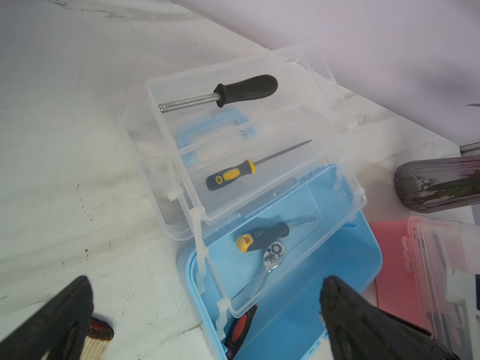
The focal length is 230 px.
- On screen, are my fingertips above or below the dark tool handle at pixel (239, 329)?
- above
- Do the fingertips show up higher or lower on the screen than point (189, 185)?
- lower
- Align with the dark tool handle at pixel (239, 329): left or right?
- right
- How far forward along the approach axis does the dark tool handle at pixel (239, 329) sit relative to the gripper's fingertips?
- 109mm
